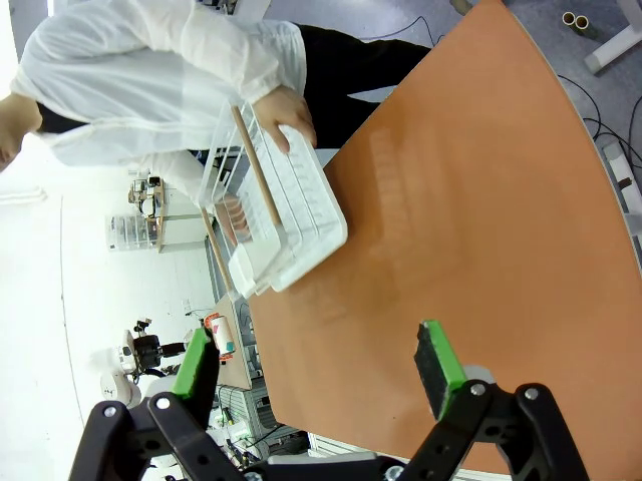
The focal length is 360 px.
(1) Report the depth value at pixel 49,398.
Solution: about 101.1 in
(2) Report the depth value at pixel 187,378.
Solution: about 4.1 in
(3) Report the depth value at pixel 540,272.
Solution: about 13.9 in
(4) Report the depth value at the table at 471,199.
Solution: about 17.3 in
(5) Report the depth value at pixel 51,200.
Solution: about 127.9 in
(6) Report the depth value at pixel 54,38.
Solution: about 17.3 in
